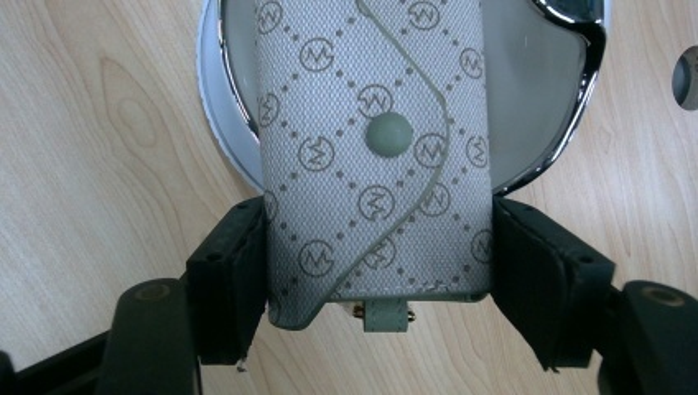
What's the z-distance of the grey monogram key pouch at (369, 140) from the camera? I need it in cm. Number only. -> 8.2
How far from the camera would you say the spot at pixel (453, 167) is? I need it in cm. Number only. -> 8.5
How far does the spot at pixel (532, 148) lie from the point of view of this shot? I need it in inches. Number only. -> 5.0
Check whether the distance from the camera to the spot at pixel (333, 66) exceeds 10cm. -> no
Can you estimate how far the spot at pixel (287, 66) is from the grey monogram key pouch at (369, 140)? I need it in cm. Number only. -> 2.6
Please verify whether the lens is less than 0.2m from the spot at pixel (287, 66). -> yes
